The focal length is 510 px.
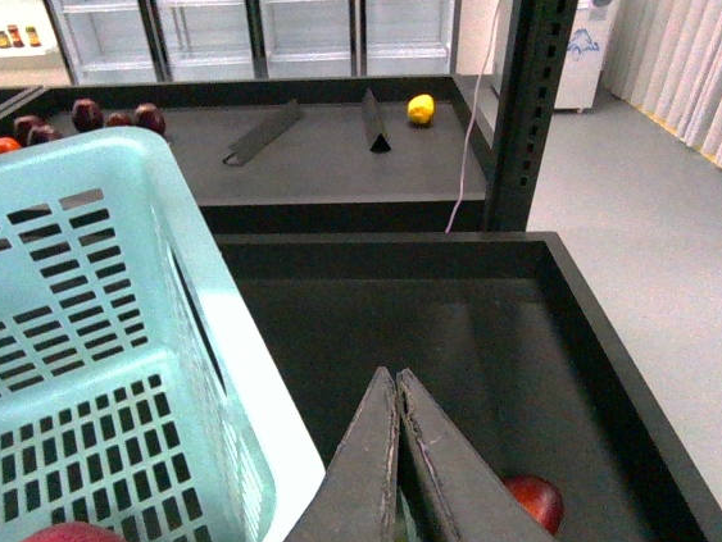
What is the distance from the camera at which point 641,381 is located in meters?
0.547

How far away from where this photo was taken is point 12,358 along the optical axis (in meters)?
0.374

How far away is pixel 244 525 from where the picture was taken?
30.1cm

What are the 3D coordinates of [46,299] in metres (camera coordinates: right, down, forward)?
(-0.217, 0.020, 0.347)

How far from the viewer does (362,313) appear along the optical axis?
738 mm

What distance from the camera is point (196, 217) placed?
0.864 feet

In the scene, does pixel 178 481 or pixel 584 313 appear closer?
pixel 178 481

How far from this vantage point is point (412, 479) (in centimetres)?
8.0

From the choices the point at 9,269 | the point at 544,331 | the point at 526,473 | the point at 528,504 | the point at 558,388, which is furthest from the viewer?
the point at 544,331

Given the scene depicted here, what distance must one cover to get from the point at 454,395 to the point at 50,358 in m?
0.427

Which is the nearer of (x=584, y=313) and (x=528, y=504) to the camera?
(x=528, y=504)

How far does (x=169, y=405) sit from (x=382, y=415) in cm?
35.9

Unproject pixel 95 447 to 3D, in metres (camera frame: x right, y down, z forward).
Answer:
(-0.195, 0.130, 0.369)

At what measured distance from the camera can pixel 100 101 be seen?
57.62 inches

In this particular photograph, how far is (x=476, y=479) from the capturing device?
0.069 meters

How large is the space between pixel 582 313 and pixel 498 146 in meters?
0.267

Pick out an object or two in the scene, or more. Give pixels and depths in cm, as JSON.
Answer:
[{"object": "black bin", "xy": [607, 345], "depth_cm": 59.4}, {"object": "red fruit", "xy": [534, 500], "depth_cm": 45.3}]

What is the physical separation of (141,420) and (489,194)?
1.982 feet
